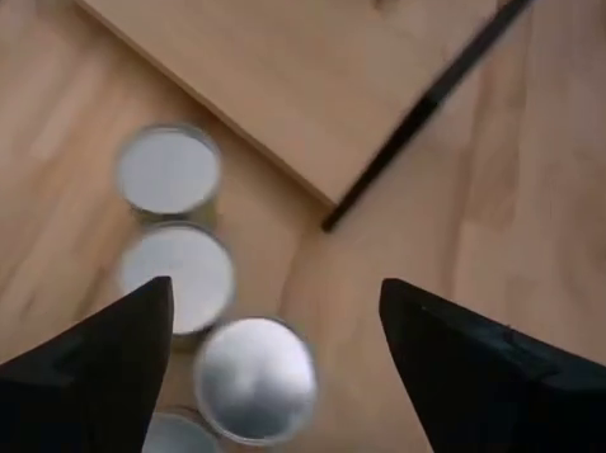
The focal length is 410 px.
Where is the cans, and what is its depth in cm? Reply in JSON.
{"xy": [254, 376], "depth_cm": 22.5}
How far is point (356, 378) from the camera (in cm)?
32.4
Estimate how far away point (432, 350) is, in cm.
8.3
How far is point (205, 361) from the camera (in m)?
0.23
